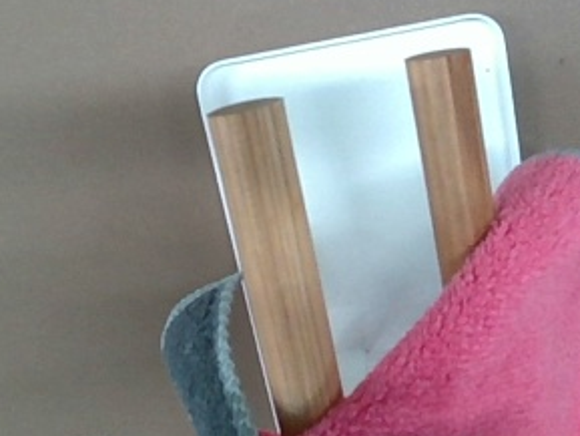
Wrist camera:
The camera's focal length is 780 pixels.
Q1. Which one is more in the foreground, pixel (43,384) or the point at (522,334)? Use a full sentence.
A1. In the depth comparison of pixel (43,384) and the point at (522,334), the closer one is the point at (522,334).

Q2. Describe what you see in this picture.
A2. A white tray-like object with two wooden bars on it lies on a brown surface, partly covered by fluffy pink fabric, with a piece of grey fabric showing at the left.

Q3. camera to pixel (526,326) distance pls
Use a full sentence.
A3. The photo places pixel (526,326) at a depth of 16.8 cm.

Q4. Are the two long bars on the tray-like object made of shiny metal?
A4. No, they look like wood.

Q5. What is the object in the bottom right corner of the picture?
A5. A fluffy pink cloth

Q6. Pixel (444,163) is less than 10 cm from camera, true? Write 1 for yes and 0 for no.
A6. 0

